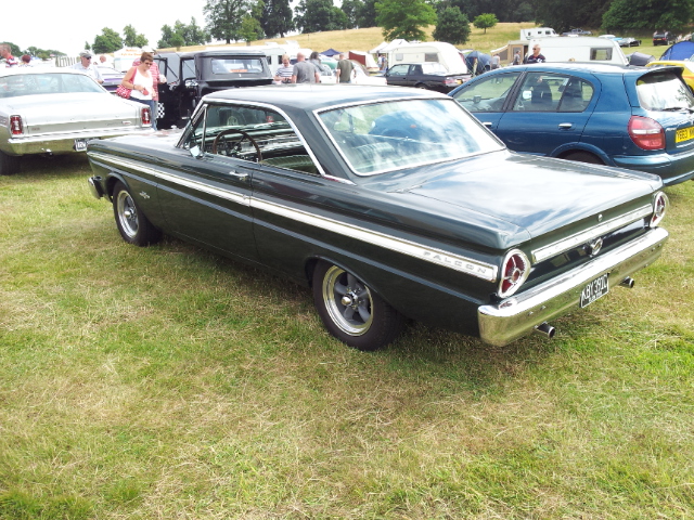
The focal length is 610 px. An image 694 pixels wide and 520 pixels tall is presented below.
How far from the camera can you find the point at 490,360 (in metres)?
3.43

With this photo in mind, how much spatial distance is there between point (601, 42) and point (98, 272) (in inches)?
963

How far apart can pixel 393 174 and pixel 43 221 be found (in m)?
4.70

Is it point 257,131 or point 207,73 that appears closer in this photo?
point 257,131

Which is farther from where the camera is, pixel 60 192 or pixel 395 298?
pixel 60 192

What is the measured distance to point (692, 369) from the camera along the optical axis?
323cm

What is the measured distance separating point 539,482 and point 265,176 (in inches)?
92.1

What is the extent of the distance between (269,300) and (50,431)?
5.81 ft

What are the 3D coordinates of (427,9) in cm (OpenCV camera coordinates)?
(1034, -3212, 7756)

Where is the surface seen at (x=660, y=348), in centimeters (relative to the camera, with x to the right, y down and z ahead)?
(180, 51, 347)

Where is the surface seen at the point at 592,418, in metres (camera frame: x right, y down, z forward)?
(1.15, 0.75, 2.85)

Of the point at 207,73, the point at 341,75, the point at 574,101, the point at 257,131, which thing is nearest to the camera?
the point at 257,131

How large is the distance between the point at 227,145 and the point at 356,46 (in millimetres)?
79879

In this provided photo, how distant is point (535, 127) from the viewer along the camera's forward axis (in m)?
6.18

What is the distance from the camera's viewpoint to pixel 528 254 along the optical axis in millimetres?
2752

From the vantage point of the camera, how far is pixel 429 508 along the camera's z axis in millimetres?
2344

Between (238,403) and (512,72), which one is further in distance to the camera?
(512,72)

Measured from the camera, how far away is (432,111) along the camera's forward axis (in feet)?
13.4

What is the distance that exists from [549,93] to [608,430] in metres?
4.41

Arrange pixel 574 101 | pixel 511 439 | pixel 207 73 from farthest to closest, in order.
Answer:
pixel 207 73 > pixel 574 101 > pixel 511 439

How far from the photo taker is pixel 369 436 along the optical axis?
2.82 m

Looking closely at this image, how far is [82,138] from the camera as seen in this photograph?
829cm

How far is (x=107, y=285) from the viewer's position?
474cm
